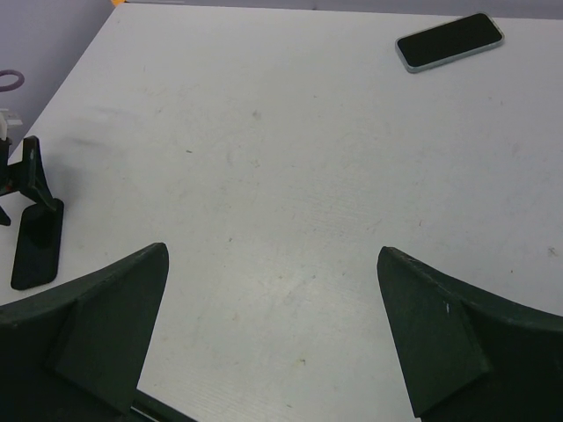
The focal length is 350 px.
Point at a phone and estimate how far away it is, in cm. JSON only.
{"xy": [442, 44], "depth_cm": 54.7}
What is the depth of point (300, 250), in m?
0.460
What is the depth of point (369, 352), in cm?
39.1
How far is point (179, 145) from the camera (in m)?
0.586
